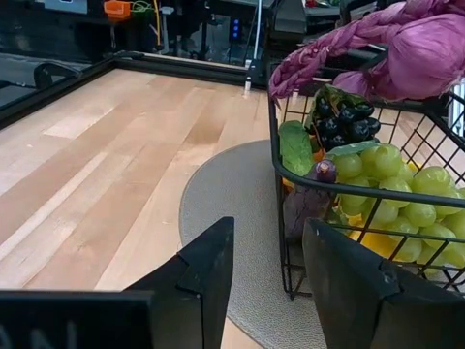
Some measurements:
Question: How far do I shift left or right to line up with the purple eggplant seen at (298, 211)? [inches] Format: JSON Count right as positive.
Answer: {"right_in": 1.5}

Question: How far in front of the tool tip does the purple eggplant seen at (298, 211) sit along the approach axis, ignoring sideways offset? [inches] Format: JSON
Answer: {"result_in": 5.5}

